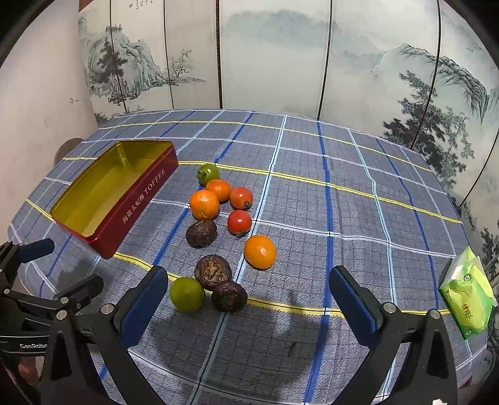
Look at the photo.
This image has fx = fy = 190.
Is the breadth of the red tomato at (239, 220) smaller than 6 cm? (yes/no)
yes
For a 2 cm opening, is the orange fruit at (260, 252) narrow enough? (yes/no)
no
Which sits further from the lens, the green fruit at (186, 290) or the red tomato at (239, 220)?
The red tomato.
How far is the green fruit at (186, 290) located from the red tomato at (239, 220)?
That's roughly 10.6 cm.
